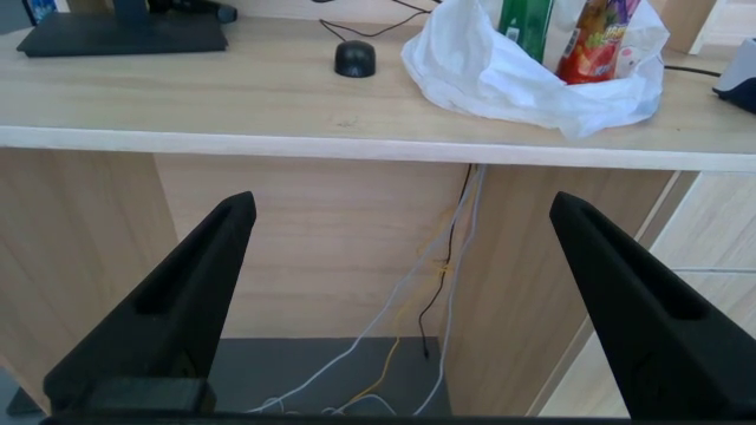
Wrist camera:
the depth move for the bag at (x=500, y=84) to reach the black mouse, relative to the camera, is farther
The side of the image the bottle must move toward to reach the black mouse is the left.
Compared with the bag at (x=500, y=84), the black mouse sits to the left in the photo.
